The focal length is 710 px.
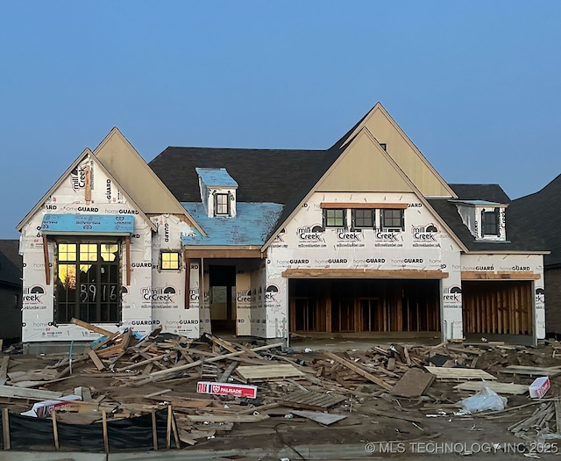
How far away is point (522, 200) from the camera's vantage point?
41.2 metres

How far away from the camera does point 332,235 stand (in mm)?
24672

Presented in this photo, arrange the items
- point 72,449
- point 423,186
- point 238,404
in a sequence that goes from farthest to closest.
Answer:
point 423,186, point 238,404, point 72,449

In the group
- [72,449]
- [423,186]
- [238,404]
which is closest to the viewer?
[72,449]

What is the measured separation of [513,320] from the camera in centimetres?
2759

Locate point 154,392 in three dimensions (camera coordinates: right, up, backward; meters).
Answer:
(-2.74, -3.53, -15.41)

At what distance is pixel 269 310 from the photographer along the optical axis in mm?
24094

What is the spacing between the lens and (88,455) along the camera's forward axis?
10.7m

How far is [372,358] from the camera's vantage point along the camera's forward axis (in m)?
20.5

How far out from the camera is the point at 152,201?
25.2 metres

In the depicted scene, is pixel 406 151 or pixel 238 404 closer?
pixel 238 404

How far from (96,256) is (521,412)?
14.4 metres

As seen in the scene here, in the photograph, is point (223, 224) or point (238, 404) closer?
point (238, 404)

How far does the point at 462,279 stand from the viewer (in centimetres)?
2567

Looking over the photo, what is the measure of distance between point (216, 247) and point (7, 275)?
61.3 feet

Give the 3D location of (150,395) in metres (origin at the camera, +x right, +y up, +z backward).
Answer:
(-2.74, -3.47, -14.88)

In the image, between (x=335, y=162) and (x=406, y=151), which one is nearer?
(x=335, y=162)

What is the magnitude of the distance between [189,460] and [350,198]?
15202 millimetres

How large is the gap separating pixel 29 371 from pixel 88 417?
6651 millimetres

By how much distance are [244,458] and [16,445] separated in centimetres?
346

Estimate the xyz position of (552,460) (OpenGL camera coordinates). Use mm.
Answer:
(4096, -3456, -10641)

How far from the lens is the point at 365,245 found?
81.2 feet

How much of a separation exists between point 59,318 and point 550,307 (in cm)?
2133
